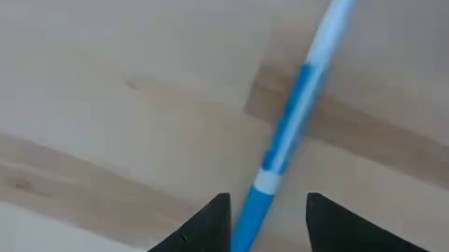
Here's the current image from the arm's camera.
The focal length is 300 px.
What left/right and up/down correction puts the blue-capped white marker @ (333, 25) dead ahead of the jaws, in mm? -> About 30mm right and 61mm up.
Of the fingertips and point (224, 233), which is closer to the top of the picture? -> The fingertips are closer to the top edge than point (224, 233).
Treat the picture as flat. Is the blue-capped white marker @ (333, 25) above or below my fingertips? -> The blue-capped white marker @ (333, 25) appears above the fingertips in the picture.
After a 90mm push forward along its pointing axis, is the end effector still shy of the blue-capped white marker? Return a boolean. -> False
